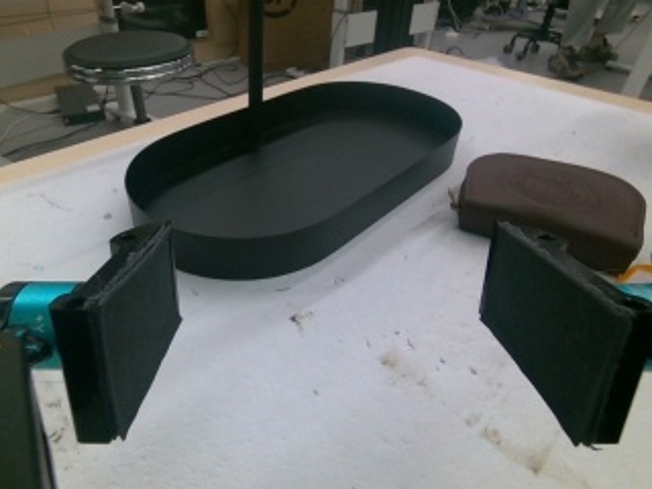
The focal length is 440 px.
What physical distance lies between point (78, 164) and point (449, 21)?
3.709 meters

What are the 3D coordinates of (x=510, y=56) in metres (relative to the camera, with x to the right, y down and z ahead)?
(1.233, -1.268, 3.062)

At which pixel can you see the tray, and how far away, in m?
(298, 239), 0.245 m

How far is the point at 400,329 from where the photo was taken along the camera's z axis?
22.9 centimetres

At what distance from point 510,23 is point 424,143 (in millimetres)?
3681

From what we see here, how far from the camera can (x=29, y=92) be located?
2.018 metres

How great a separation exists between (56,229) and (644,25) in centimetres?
435.4

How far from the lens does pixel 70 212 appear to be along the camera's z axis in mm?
290

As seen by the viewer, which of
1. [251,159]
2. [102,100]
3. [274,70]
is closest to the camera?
[251,159]

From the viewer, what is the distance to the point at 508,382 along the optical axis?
209 mm

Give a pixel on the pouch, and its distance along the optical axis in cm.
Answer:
(553,204), 28.5 cm

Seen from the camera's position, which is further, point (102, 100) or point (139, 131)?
point (102, 100)

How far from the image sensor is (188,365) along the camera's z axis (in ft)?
0.660

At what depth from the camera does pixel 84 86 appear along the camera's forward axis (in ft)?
6.819

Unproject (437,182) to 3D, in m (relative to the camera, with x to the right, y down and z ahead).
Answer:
(0.086, -0.049, 0.354)

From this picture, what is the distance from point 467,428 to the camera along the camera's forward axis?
0.189 meters

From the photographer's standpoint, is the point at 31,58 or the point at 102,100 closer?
the point at 31,58

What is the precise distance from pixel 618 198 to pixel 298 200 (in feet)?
0.677

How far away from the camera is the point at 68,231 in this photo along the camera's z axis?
27.4 cm
